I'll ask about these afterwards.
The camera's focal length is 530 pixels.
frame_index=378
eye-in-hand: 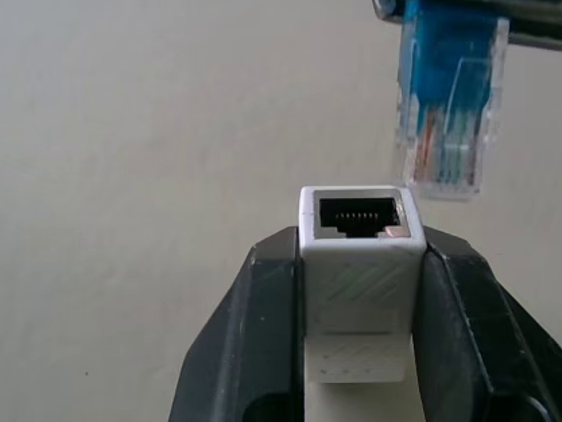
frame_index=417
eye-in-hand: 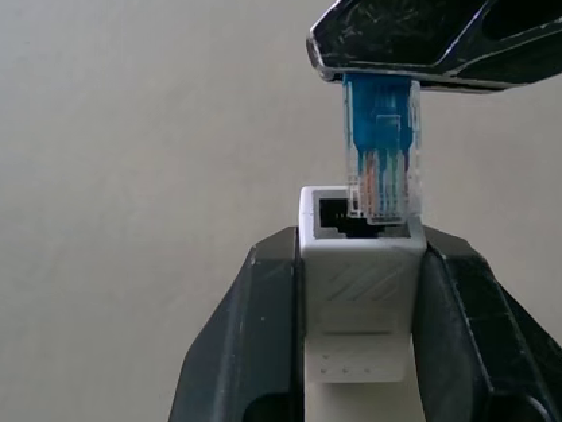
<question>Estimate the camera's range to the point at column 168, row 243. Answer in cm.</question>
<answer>12.7 centimetres, roughly.</answer>
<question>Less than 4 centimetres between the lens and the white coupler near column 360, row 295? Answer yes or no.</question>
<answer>no</answer>
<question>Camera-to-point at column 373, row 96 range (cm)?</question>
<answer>I'd say 7.8 centimetres.</answer>
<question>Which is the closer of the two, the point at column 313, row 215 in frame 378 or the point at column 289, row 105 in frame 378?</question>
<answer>It looks like the point at column 313, row 215 in frame 378 is nearer.</answer>
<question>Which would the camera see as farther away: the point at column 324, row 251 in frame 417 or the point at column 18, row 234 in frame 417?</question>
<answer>The point at column 18, row 234 in frame 417 sits farther back.</answer>
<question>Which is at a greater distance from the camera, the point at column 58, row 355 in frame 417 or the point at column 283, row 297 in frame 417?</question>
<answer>The point at column 58, row 355 in frame 417, by depth.</answer>
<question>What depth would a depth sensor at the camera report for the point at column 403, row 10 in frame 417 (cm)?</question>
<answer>7.0 centimetres.</answer>
